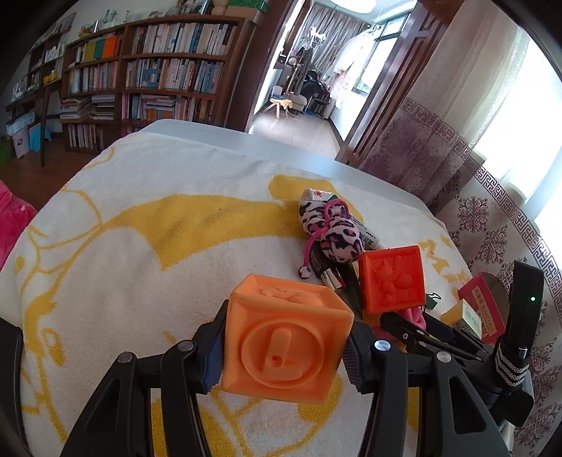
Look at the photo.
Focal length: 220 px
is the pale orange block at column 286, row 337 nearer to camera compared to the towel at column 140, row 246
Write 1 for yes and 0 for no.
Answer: 1
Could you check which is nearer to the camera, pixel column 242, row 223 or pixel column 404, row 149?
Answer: pixel column 242, row 223
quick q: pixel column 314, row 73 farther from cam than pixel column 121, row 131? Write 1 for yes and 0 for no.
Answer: 1
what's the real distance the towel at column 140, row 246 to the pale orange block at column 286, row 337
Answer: about 16.2 cm
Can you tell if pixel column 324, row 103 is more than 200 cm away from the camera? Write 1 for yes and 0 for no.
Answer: 1
